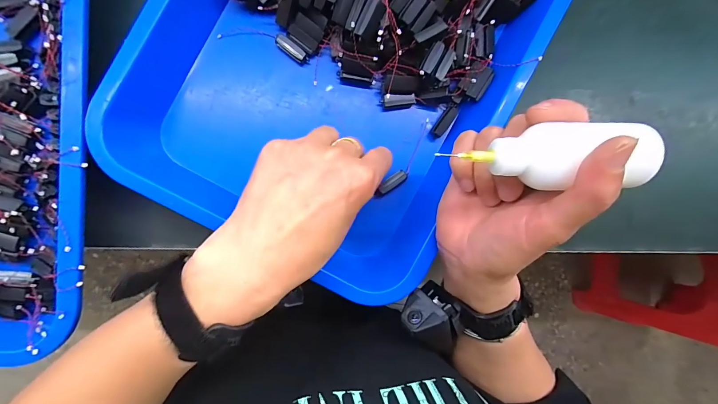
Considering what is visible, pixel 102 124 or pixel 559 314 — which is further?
pixel 559 314

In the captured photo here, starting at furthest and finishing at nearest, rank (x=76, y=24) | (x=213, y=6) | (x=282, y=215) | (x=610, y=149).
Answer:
(x=213, y=6)
(x=76, y=24)
(x=282, y=215)
(x=610, y=149)

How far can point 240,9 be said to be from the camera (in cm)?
28.5

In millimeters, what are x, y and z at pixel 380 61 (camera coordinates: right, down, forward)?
(18, -115, 281)

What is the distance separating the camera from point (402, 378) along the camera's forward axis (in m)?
0.256

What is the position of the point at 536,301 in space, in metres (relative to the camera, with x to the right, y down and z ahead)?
(0.561, 0.313, 1.079)

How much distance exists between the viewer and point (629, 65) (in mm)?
326

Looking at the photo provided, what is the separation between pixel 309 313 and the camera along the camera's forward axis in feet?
1.081

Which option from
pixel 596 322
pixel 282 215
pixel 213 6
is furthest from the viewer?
pixel 596 322

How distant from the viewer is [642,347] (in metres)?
1.135

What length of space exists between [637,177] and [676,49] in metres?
0.232

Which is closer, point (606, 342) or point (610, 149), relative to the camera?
point (610, 149)

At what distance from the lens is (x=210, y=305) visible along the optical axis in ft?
0.628

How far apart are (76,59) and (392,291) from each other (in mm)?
280

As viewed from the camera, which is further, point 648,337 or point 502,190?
point 648,337

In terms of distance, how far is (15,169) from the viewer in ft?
0.863

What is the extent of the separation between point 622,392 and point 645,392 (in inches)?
3.17

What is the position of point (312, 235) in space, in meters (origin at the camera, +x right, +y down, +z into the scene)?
(-0.028, 0.020, 0.202)

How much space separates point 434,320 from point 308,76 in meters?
0.224

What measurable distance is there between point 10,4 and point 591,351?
1454 millimetres

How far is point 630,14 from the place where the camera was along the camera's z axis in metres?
0.318

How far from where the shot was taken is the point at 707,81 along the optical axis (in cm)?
32.9

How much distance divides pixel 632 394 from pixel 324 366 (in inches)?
53.63
